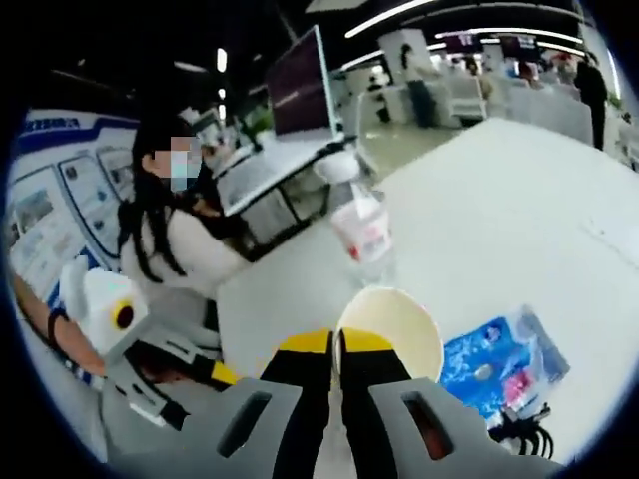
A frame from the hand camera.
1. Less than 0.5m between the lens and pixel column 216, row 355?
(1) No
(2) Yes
(2) Yes
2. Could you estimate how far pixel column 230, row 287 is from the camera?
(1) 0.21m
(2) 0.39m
(2) 0.39m
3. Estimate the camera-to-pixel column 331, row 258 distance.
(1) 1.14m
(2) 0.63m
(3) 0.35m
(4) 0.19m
(3) 0.35m
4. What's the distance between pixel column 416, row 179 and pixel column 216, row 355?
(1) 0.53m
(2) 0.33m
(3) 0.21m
(1) 0.53m
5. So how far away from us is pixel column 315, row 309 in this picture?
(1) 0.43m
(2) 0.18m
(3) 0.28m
(3) 0.28m
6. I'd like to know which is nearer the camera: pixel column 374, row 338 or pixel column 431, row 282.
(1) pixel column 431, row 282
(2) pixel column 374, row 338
(2) pixel column 374, row 338
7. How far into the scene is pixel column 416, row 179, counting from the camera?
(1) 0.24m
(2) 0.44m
(2) 0.44m
